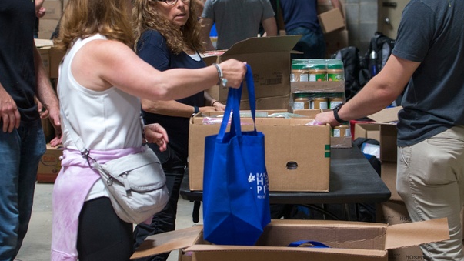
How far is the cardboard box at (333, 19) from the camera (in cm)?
753.9
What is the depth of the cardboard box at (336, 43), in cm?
799.2
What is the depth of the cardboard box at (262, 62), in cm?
308.8
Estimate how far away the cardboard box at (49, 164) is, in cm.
541.8
